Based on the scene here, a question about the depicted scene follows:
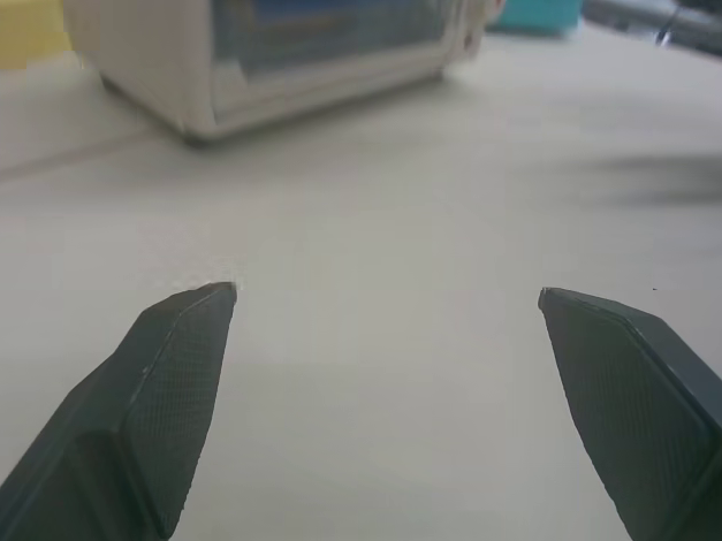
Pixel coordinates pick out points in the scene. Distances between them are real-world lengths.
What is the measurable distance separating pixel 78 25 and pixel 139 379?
34.6cm

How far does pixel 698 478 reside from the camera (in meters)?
0.06

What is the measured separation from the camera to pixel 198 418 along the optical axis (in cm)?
7.7

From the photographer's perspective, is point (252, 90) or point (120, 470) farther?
point (252, 90)

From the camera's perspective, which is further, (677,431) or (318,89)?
(318,89)

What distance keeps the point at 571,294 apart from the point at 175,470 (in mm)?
81

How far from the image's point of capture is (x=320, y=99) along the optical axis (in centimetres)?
31.4

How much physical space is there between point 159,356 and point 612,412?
72 mm

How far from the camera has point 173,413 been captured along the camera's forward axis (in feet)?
0.22

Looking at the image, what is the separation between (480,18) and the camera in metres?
0.39

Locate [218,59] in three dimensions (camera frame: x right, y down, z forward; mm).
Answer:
(-77, -115, 244)

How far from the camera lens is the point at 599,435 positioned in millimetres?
77

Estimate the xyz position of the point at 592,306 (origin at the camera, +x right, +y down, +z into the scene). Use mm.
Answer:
(42, 7, 82)

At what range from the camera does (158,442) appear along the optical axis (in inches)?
2.50

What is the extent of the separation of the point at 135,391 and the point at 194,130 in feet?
0.79

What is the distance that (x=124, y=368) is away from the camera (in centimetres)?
6.3

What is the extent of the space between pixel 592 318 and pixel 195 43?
23.4 centimetres

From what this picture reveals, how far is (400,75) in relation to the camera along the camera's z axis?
0.36 meters

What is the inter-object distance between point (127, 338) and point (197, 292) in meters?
0.02

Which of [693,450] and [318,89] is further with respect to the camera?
[318,89]

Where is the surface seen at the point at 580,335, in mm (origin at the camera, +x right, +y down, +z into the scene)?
(41, 12, 85)
